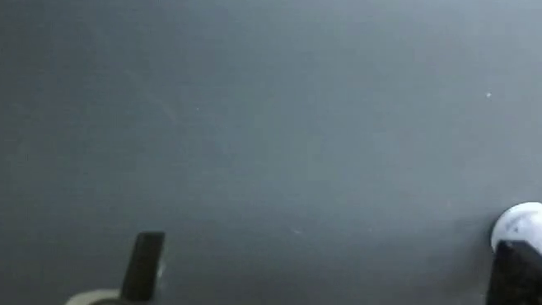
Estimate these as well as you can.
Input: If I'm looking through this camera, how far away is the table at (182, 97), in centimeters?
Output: 53.2 centimeters or so.
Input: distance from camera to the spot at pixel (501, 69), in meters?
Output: Roughly 0.505 meters from the viewpoint.
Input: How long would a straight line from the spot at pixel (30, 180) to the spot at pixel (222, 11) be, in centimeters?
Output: ~24.1 centimeters
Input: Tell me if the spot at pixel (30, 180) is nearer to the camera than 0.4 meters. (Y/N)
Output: N
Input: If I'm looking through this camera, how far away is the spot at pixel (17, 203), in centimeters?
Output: 56.3 centimeters, roughly.
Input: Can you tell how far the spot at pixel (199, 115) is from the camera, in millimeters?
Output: It's roughly 533 millimeters from the lens.
